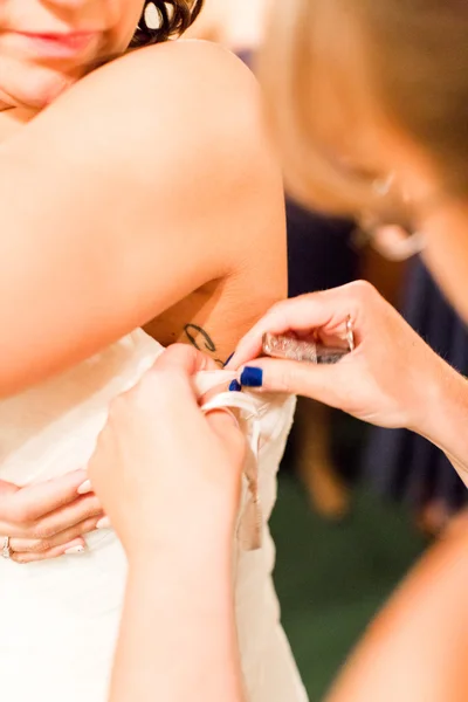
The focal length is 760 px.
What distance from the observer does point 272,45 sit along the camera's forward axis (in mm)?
474

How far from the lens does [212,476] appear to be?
53 centimetres

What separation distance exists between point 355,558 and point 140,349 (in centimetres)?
146

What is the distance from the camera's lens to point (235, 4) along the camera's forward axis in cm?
139

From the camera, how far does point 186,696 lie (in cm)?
46

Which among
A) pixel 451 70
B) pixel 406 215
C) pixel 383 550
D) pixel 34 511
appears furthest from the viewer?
pixel 383 550

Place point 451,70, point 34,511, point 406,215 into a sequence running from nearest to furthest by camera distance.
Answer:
1. point 451,70
2. point 406,215
3. point 34,511

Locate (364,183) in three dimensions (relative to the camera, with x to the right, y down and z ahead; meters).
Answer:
(0.09, -0.12, 0.54)

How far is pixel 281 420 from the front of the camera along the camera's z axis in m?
0.73

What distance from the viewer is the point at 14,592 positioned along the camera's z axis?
2.40ft

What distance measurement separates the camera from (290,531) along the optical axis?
2.06 m

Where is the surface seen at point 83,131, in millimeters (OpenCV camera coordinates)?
(-108, -158, 546)

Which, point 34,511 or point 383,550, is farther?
point 383,550

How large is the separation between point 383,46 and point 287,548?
5.59 feet

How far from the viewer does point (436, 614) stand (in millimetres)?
405

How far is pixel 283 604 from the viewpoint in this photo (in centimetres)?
182

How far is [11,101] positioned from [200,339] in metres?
0.27

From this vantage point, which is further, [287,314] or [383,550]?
[383,550]

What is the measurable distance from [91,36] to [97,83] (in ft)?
0.28

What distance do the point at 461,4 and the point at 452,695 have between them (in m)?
0.38

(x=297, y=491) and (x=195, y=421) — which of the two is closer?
(x=195, y=421)

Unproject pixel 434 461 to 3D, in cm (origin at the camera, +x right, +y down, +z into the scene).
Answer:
(53, 29, 200)
